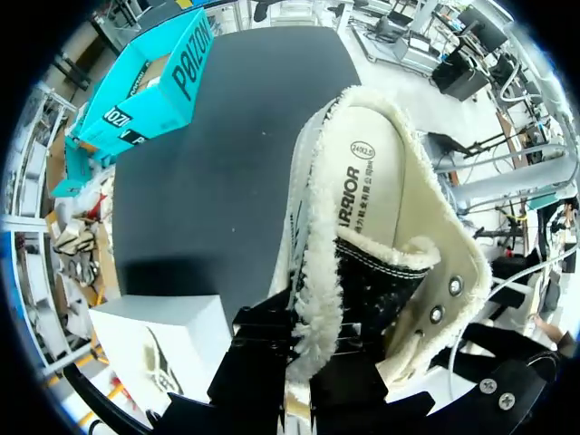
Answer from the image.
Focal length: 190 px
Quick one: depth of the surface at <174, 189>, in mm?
331 mm or so.

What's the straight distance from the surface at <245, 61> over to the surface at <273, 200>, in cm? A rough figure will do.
Looks like 40 cm.

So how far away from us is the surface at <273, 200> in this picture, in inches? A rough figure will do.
That's 14 in.

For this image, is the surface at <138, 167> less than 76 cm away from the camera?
Yes

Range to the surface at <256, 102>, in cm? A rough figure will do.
Maybe 36 cm.

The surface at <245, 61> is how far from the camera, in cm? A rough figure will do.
Approximately 36 cm.

